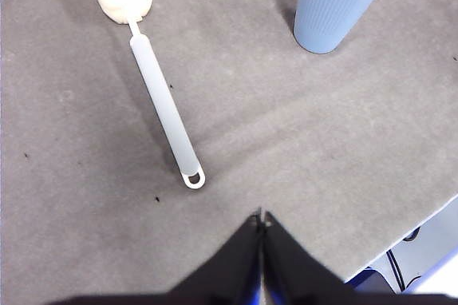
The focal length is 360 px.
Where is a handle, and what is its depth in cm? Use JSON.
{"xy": [188, 164], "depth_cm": 33.8}
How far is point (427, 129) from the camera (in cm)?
40.8
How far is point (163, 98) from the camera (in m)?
0.350
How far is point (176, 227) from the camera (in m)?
0.323
